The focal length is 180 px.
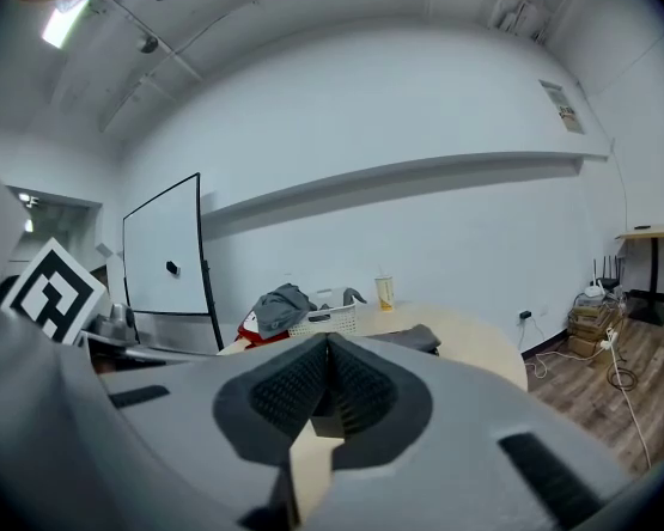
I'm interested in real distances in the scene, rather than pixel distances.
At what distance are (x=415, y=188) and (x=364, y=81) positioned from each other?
778 mm

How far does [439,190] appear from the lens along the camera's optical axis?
927 millimetres

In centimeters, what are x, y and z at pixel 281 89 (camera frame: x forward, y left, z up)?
(90.3, 35.3, 123.6)

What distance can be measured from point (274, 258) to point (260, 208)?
14.09 inches

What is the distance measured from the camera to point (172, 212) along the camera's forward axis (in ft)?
3.096

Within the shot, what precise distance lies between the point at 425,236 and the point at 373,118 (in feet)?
2.437

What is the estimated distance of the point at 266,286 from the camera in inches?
45.72

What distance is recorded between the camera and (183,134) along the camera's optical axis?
1.085 m

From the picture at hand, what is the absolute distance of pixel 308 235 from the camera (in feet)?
3.570

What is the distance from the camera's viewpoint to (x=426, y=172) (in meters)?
0.929

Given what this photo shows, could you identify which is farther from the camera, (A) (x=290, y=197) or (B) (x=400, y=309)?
(A) (x=290, y=197)

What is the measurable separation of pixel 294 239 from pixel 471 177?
1189 mm

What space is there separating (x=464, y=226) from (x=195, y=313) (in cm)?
171.3

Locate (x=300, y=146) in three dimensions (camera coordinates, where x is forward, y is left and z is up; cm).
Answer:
(91.3, 18.1, 69.3)

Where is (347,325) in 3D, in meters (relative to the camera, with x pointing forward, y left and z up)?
(0.564, -0.049, -0.192)

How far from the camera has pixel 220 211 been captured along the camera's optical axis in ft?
3.503

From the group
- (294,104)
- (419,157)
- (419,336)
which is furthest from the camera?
(294,104)

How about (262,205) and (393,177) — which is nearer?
(393,177)

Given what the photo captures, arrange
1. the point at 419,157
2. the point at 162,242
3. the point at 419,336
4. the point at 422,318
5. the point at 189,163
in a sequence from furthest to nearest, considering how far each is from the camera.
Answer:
the point at 189,163, the point at 162,242, the point at 419,157, the point at 422,318, the point at 419,336

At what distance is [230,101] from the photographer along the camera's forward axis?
98.1cm

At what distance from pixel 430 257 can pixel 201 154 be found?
176.6cm

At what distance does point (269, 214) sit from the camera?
1119 millimetres

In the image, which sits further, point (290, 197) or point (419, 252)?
point (290, 197)
